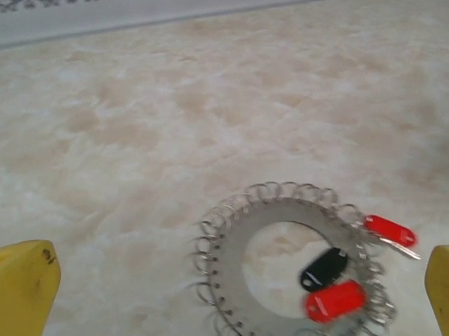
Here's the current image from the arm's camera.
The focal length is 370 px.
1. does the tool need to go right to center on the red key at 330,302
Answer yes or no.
yes
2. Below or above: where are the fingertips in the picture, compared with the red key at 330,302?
above
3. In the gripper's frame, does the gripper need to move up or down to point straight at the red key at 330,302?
down
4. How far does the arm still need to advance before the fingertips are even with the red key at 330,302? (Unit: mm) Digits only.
130
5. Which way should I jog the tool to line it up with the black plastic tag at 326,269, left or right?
right
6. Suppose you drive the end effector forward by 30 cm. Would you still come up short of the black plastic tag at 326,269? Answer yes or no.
no
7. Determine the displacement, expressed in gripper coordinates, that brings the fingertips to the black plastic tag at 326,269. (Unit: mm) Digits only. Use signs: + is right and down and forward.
(71, 173, 158)
